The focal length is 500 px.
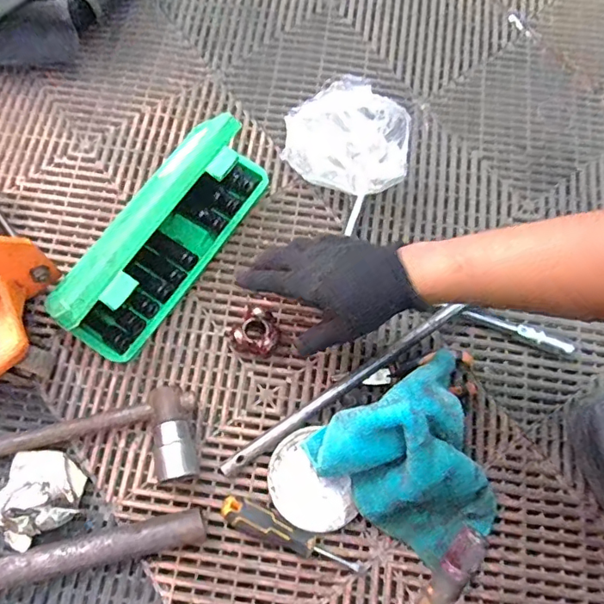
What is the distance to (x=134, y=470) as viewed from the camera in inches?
20.52

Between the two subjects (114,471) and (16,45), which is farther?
(16,45)

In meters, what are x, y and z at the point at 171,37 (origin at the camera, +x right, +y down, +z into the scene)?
(-0.183, -0.368, 0.712)

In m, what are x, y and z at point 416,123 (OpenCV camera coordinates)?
(0.150, -0.234, 0.680)

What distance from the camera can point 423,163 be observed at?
2.181 ft

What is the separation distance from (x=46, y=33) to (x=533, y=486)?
0.786 m

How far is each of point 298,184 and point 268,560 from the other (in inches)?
17.29

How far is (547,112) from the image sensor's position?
0.696 metres

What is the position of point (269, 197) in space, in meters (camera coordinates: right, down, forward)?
(-0.042, -0.131, 0.639)

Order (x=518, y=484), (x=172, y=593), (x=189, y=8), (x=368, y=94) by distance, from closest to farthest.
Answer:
(x=172, y=593)
(x=518, y=484)
(x=368, y=94)
(x=189, y=8)

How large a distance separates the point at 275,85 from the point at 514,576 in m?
0.651

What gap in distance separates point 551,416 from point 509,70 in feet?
1.540

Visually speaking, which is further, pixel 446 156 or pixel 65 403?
pixel 446 156

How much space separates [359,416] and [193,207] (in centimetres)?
30.8

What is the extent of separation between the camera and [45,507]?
1.506 ft

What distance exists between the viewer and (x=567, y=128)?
2.267 feet

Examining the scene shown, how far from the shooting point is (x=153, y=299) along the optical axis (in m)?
0.557

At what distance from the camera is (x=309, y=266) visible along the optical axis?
0.461m

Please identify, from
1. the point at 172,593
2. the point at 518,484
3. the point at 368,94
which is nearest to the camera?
the point at 172,593

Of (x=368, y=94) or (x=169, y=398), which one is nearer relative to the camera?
(x=169, y=398)

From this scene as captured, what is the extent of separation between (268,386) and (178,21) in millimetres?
538

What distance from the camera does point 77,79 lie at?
0.680 meters

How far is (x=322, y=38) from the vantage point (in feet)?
2.356
